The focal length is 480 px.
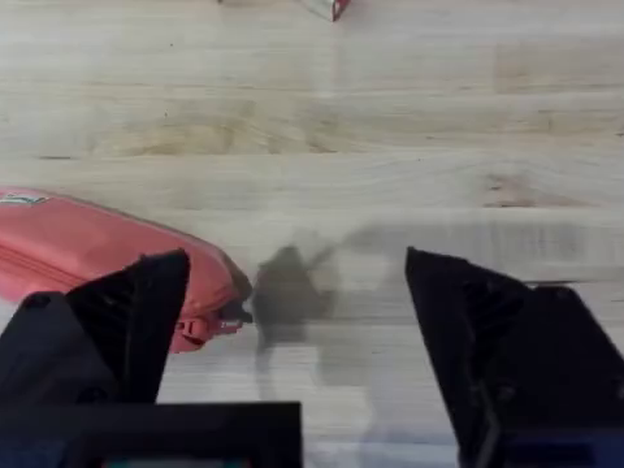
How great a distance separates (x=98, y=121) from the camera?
0.398 metres

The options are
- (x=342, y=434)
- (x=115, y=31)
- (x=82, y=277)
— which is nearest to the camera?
(x=82, y=277)

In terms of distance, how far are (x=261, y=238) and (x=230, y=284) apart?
0.053m

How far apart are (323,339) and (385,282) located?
66 mm

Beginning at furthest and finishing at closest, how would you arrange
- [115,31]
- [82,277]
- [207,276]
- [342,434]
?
[115,31] → [342,434] → [207,276] → [82,277]

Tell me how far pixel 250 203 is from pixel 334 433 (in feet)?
0.629

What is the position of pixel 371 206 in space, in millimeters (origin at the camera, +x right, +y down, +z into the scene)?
(47, -22, 382)

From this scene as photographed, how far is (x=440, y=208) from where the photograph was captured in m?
0.379

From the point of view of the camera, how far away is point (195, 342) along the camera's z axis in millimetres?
309

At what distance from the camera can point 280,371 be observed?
1.228 feet

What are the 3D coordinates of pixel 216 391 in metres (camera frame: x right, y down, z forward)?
(-0.076, 0.125, 0.375)

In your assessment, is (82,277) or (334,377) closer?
(82,277)

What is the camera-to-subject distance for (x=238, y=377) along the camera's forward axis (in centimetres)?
37.5

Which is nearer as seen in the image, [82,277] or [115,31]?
[82,277]

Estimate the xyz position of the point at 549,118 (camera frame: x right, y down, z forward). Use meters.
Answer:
(0.187, -0.091, 0.381)

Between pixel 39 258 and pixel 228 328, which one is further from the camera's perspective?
pixel 228 328

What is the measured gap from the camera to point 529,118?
1.252ft

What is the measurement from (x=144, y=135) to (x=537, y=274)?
0.334 m

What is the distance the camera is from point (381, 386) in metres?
0.370

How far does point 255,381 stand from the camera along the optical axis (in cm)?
37.5

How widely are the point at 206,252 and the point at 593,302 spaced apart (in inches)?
11.66

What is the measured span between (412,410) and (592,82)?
0.293 m

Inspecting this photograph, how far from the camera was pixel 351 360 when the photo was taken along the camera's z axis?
0.373 metres
